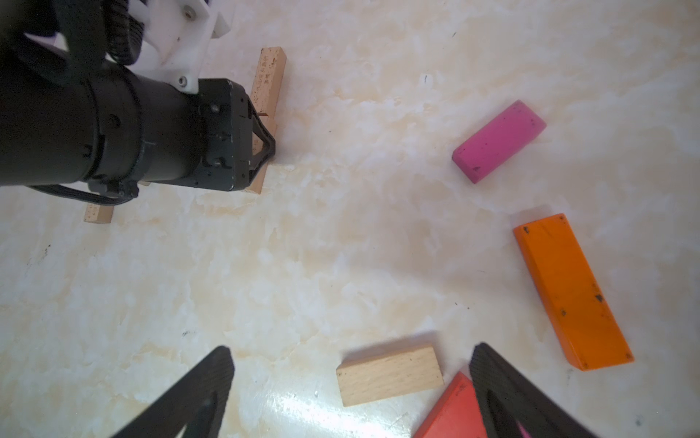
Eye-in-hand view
Q: I'd like to know the width of the magenta block at pixel (498, 139). No need to be exact. Reply in plain English.
A: Side to side, the width of the magenta block at pixel (498, 139) is about 3 cm.
Q: Which has more distance from the camera: the magenta block at pixel (498, 139) or the orange block at pixel (571, 292)? Reply in plain English.
A: Of the orange block at pixel (571, 292) and the magenta block at pixel (498, 139), the one with the larger depth is the magenta block.
Q: Using depth, how far is the magenta block at pixel (498, 139) from the loose plain block at pixel (390, 375)? No need to be exact. Reply in plain English.
A: A straight line from the magenta block at pixel (498, 139) to the loose plain block at pixel (390, 375) would be 18 cm long.
